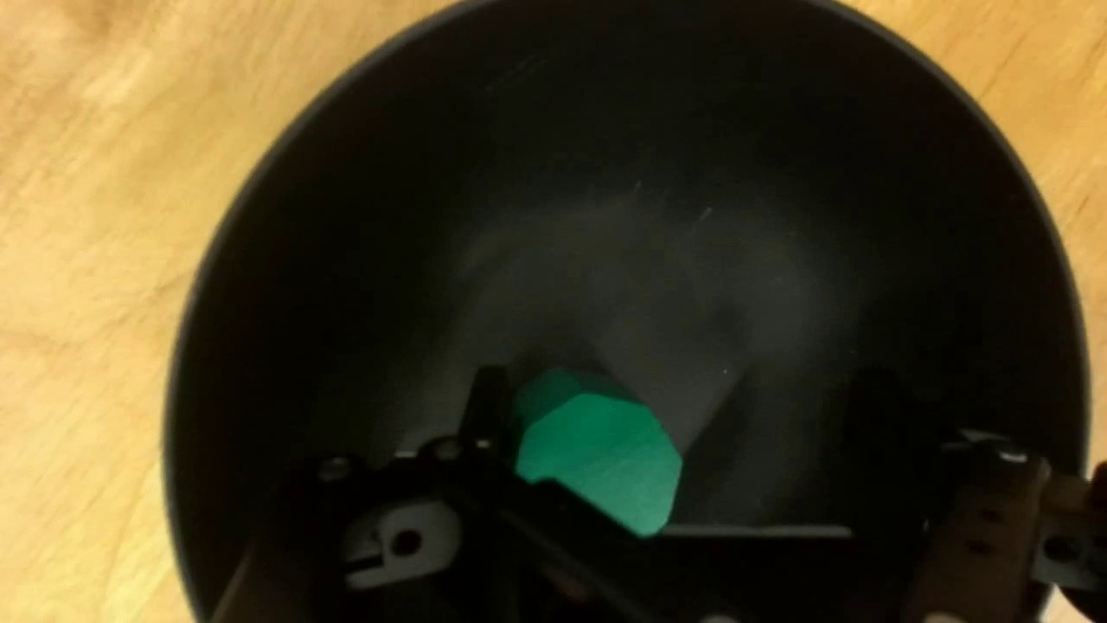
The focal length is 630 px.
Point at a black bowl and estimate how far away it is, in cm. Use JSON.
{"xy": [686, 195], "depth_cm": 17.2}
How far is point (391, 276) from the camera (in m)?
0.15
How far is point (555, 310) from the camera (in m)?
0.17
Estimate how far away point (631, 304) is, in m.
0.18
